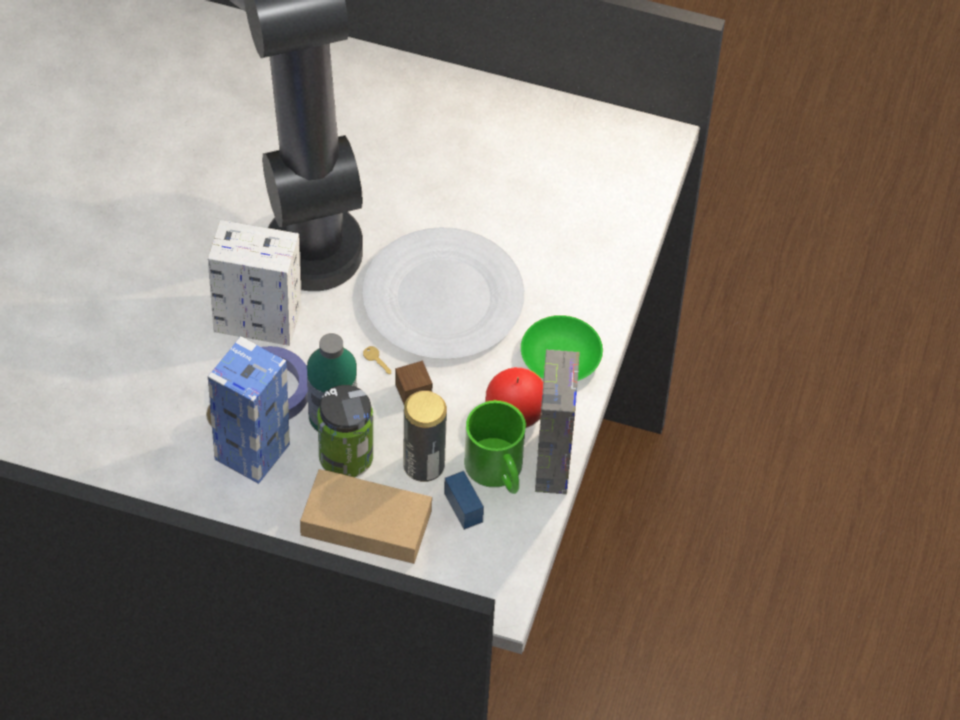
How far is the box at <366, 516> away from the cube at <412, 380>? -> 0.21m
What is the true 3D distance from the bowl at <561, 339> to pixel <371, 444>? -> 0.32m
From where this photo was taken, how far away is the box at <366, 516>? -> 3.58m
